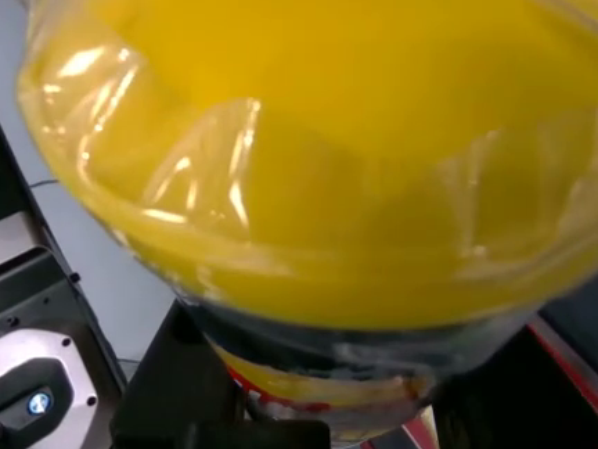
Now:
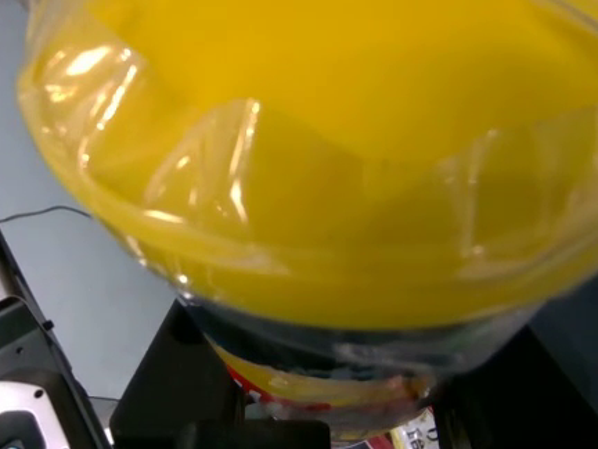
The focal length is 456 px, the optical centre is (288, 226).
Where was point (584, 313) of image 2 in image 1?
out of view
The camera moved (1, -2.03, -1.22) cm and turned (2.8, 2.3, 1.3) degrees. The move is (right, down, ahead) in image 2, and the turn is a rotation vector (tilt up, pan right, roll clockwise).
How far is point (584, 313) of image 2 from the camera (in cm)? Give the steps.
Same point in image 1: out of view, so can't triangulate
Estimated depth ≈ 20.7 cm
